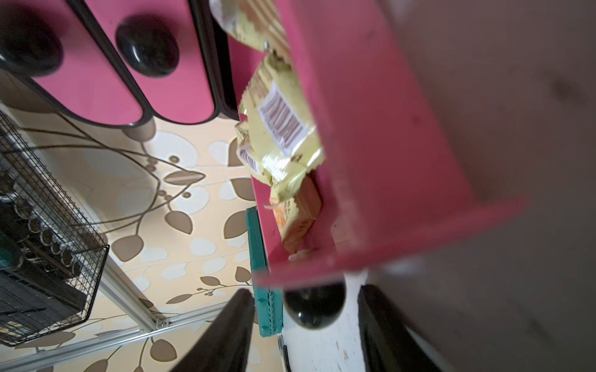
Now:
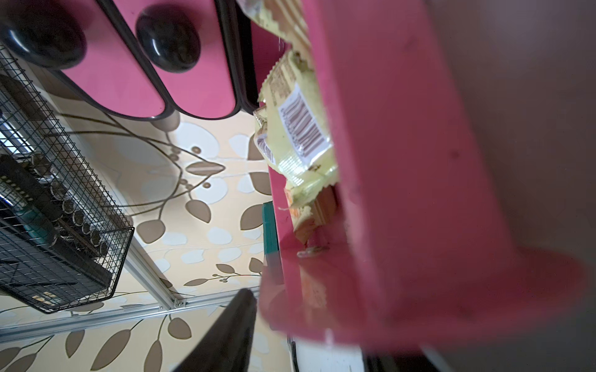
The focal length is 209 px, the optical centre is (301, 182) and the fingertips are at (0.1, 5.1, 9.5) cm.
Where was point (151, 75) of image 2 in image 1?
[129, 82]
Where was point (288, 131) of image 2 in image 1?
[268, 126]
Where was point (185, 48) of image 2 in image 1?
[163, 54]
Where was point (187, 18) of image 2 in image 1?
[165, 26]
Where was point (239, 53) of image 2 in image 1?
[215, 59]
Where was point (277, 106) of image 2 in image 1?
[256, 107]
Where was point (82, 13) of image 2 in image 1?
[59, 23]
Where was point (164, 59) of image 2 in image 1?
[144, 64]
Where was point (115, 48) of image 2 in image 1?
[92, 56]
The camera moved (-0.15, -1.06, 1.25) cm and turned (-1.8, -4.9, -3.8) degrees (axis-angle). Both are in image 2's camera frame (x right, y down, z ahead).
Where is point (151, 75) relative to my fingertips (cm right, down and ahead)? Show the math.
Match in image 1: (129, 82)
Lens distortion: small
With the camera's turn undone = (129, 82) rotated by (1.8, 4.9, 3.8) degrees = (161, 70)
Shift in x = 161 - 151 = 10 px
Pixels from centre = 161 - 301 = -140 px
Depth = (focal length · move right - pixels from centre · move ahead) / shift = (209 · (-0.15) - (-140) · 1.25) / 10 = (-31.35 - (-175)) / 10 = 143.65 / 10 = 14.4 cm
Right of the camera ≈ -10.4 cm
Down from the camera ≈ -6.9 cm
From the fingertips = (right, down, depth) - fingertips = (-10.4, -6.9, 14.4) - (0.1, 5.1, 9.5) = (-10.5, -12.0, 4.9) cm
Between the fingers? no
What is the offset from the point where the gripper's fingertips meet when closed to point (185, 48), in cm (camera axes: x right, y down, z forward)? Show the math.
Match in image 1: (163, 54)
Lens distortion: small
With the camera's turn undone = (163, 54) rotated by (1.8, 4.9, 3.8) degrees = (193, 43)
Shift in x = 193 - 185 = 8 px, too small to triangulate
Depth by eye ≈ 12.0 cm
Right of the camera ≈ -6.7 cm
Down from the camera ≈ -7.2 cm
From the fingertips = (right, down, depth) - fingertips = (-6.7, -7.2, 12.0) - (0.1, 5.1, 9.5) = (-6.8, -12.3, 2.5) cm
Between the fingers? no
